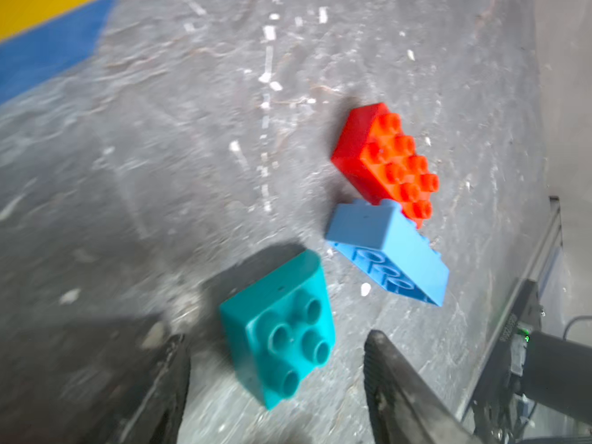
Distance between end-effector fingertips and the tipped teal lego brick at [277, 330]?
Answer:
About 0.6 cm.
